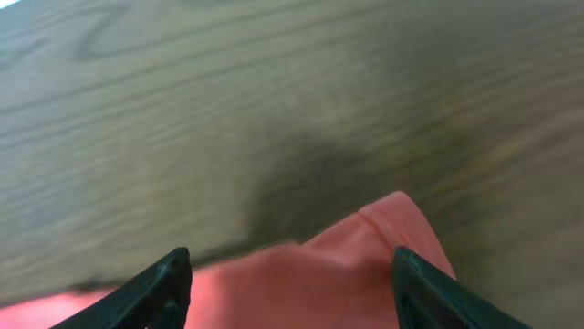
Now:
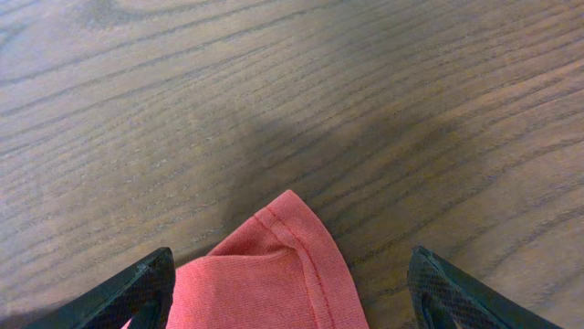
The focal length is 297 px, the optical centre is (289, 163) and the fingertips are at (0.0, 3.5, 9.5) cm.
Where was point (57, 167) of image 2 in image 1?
[146, 138]
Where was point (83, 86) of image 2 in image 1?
[171, 64]
